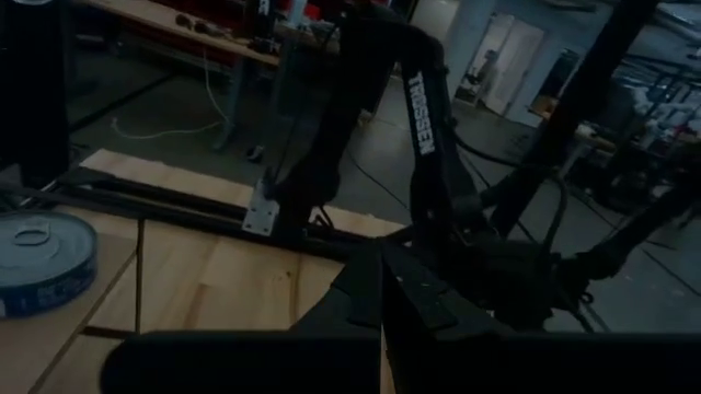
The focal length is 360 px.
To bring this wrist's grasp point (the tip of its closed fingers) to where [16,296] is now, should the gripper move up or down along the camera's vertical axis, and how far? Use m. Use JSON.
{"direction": "down", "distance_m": 0.046}

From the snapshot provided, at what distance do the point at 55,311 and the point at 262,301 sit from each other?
28.5 cm

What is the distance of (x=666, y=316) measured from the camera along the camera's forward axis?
2.779 metres

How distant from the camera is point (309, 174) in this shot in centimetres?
58.0

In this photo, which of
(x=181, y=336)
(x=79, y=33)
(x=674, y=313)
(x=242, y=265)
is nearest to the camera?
(x=181, y=336)

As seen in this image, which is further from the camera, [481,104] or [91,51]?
[481,104]

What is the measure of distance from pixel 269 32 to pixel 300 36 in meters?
0.290

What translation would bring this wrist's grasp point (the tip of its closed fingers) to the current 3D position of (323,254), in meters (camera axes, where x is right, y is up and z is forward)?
(-0.064, -0.081, 0.544)

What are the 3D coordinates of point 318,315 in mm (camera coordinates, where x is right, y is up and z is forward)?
(-6, -21, 63)

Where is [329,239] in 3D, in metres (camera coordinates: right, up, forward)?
(-0.045, -0.075, 0.679)

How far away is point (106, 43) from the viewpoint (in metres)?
3.673

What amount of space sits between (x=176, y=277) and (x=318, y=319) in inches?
20.35

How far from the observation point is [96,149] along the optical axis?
7.495 feet

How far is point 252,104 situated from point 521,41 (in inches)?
155.24

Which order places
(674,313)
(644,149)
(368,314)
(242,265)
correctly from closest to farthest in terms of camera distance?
(368,314) < (242,265) < (674,313) < (644,149)

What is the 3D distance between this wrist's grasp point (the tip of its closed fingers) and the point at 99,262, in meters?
0.308

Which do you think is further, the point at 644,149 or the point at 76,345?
the point at 644,149

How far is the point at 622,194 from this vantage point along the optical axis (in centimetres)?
438.7

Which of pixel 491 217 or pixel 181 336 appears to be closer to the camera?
pixel 181 336

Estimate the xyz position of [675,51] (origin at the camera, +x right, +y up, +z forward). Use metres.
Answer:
(4.048, 1.862, 4.417)

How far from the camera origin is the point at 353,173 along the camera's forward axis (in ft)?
10.735

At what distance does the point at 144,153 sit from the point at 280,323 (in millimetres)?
2375

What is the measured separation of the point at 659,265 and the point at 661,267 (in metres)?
0.056

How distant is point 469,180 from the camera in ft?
1.304

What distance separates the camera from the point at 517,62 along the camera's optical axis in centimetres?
519.7

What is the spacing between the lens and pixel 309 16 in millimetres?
2693

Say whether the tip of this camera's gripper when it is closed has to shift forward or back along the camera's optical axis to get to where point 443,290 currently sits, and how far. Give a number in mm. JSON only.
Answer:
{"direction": "back", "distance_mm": 36}
